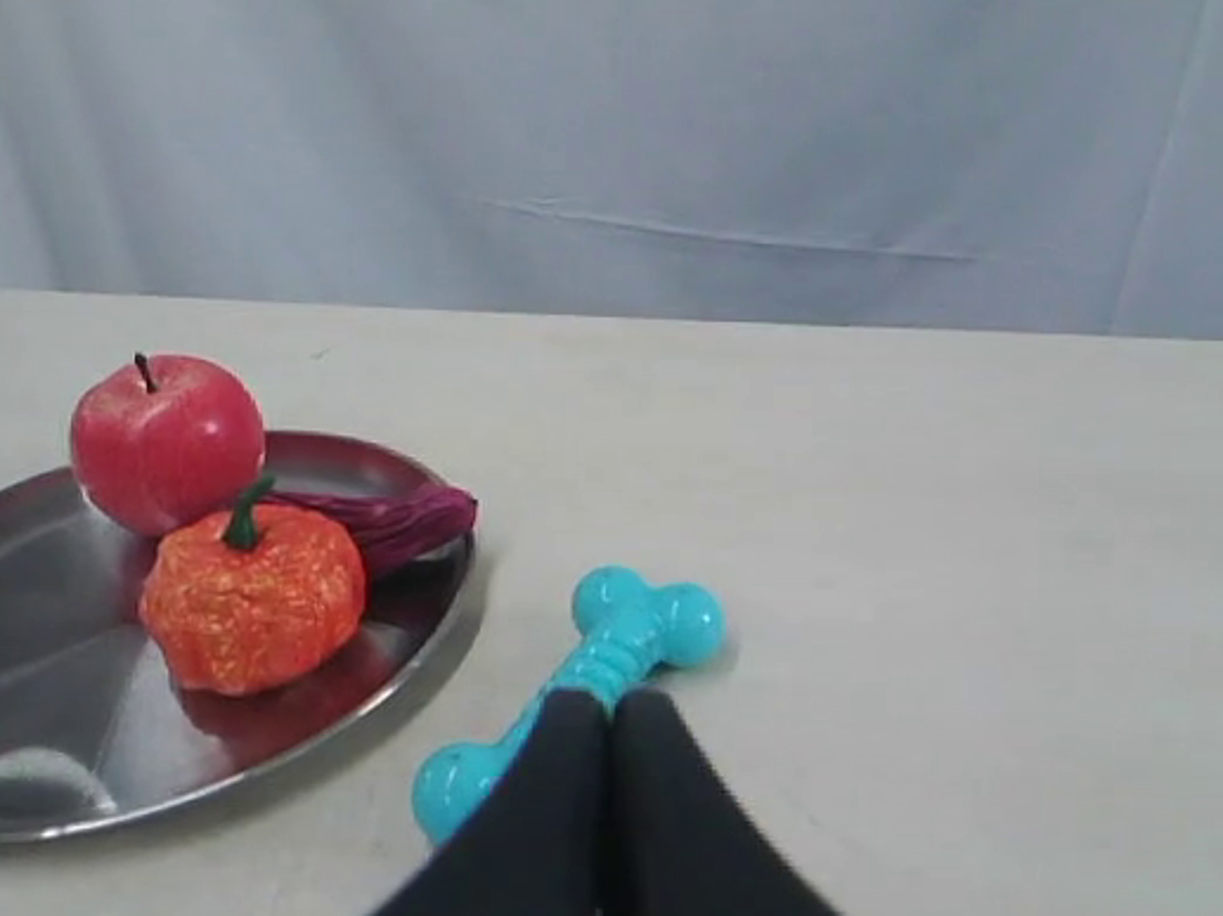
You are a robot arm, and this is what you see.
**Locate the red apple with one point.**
x=166, y=443

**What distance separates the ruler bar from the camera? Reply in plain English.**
I'd need a view that shows the ruler bar, and this one doesn't.

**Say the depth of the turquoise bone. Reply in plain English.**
The camera sees the turquoise bone at a depth of 16 inches.

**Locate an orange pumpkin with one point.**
x=256, y=597

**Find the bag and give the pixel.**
I can't see the bag here.

